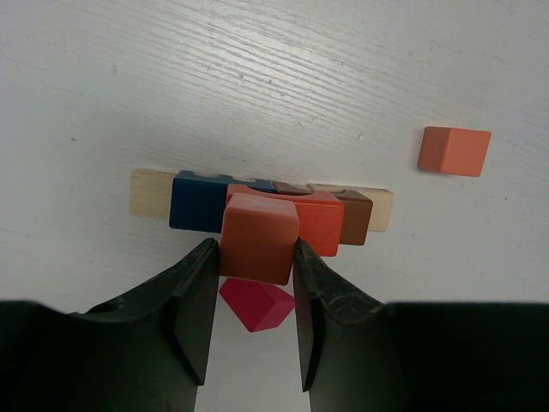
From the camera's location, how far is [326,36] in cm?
21.7

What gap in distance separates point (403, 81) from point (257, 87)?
0.330ft

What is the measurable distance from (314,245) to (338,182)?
0.084 meters

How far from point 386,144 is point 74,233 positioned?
0.755ft

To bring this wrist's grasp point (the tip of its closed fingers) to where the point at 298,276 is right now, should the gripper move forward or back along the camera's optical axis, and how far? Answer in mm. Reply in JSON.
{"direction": "back", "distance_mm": 34}

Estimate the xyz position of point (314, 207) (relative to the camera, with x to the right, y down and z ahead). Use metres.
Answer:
(0.023, -0.001, 0.169)

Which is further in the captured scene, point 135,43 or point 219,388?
point 219,388

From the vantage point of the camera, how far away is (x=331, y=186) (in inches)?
9.42

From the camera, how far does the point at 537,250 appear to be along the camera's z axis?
27.8 cm

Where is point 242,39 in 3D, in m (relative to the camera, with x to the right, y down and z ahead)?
(-0.016, -0.107, 0.213)

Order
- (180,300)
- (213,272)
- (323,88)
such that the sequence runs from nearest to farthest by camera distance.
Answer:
(180,300) < (213,272) < (323,88)

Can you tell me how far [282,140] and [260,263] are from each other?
0.381 ft

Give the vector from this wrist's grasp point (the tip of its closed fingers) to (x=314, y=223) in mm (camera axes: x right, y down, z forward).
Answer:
(29, -9, 22)

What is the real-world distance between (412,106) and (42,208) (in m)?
0.265

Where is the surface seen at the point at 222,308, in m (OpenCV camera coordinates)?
(-0.036, 0.078, 0.263)

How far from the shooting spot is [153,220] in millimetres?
238

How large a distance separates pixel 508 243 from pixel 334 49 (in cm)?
21.0

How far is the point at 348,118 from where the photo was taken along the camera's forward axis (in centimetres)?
23.3

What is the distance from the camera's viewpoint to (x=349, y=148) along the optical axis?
0.239 m

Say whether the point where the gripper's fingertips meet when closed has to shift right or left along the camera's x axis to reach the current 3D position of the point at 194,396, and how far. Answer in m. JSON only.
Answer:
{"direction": "left", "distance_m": 0.017}

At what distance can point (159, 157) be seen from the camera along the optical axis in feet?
0.744

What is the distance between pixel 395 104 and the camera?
9.18 inches

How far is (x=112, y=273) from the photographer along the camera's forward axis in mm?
246

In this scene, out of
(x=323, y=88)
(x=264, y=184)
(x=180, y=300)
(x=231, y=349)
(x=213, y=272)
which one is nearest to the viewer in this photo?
(x=180, y=300)

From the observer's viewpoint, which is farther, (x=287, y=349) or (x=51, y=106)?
(x=287, y=349)

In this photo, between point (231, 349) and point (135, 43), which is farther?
point (231, 349)

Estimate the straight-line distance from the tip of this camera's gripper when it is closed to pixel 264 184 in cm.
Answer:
5.9
